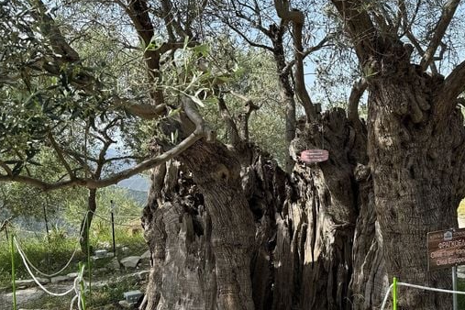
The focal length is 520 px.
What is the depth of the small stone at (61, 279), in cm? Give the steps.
Opposite edges: (50, 281), (75, 276)
Real size ≈ 41.8 cm
Size in the image = √((75 − 50)² + (281 − 276)²) = 25 px
Depth = focal length × real size ÷ size in the image = 520 × 41.8 ÷ 25 = 869.4 cm
